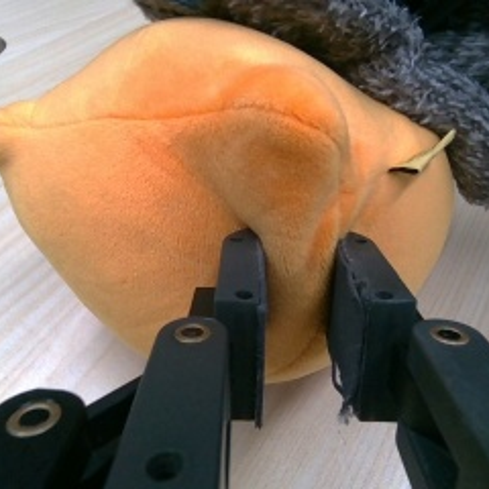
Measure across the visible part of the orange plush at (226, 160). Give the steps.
Actual span ≈ 9.2 cm
Edge pixels: (123, 339), (292, 48)
Span in the image = sqrt((292 - 123)^2 + (339 - 48)^2) = 337 px
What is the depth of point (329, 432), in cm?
15.1
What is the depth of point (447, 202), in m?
0.134
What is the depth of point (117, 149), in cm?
10.0
